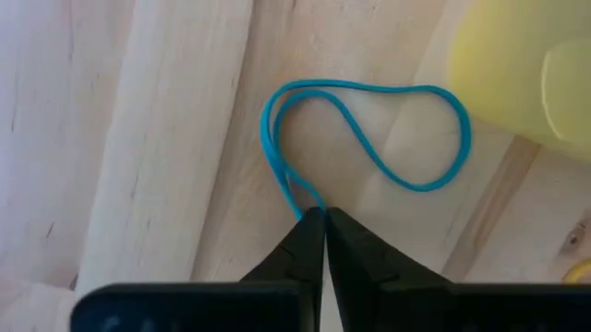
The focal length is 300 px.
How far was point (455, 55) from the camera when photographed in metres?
0.09

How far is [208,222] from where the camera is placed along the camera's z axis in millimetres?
102

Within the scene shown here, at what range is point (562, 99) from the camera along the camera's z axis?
96mm

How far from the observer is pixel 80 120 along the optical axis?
0.292 feet

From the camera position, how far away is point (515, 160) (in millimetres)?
103

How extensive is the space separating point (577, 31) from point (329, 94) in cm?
7.7

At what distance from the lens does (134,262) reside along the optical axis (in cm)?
10.4

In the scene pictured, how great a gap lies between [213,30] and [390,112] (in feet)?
0.19

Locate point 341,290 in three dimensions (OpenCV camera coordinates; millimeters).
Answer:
(12, 35, 84)

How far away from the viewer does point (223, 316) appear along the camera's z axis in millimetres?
35

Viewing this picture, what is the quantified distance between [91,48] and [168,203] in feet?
0.17

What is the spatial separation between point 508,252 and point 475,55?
0.249 ft

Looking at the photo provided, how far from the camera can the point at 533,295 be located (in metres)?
0.04

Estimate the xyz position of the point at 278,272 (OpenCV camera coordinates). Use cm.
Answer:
(-0.4, 2.1, 6.2)

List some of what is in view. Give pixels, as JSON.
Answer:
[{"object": "blue rubber band", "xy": [369, 130]}]
